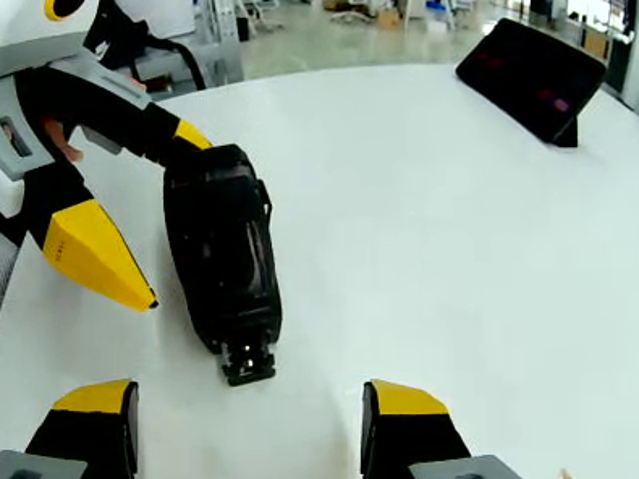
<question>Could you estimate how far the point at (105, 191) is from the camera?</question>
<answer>About 282 millimeters from the camera.</answer>
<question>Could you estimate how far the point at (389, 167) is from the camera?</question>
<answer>About 298 millimeters from the camera.</answer>
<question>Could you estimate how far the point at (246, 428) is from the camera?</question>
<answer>About 146 millimeters from the camera.</answer>
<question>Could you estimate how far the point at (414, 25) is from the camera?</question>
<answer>About 3628 millimeters from the camera.</answer>
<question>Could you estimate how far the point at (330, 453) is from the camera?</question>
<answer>About 140 millimeters from the camera.</answer>
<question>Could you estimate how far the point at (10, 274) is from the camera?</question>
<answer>About 210 millimeters from the camera.</answer>
